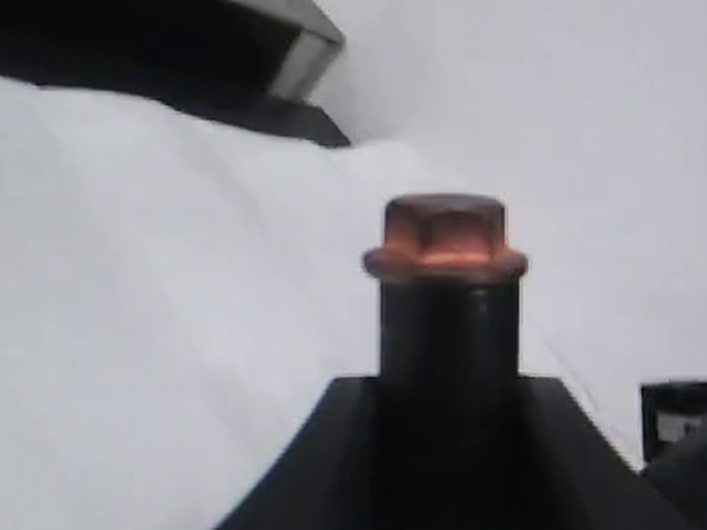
For this image, determine the depth of the copper bolt @ (436, 239). [m] Answer: about 0.107 m
Please report the distance between the lens and the black sleeve @ (445, 403). [m] Answer: about 0.108 m
How far is the black sleeve @ (445, 403) away from the copper bolt @ (436, 239) (m)? Answer: about 0.020 m
Compute the depth of the spot at pixel (279, 345) in camera coordinates. [m] Answer: about 0.502 m
1 m — is the spot at pixel (117, 48) closer than that to the camera? Answer: yes
